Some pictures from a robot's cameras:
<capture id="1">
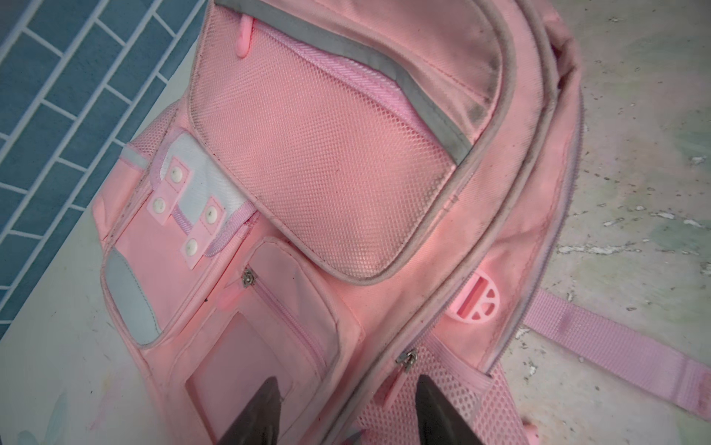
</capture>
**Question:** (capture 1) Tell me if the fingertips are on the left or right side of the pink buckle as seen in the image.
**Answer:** Left

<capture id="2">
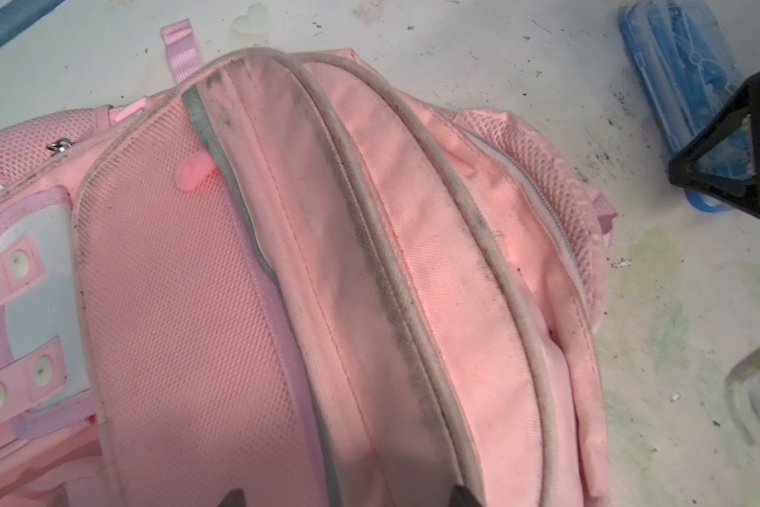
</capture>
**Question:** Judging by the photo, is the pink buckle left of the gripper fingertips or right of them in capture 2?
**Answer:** Left

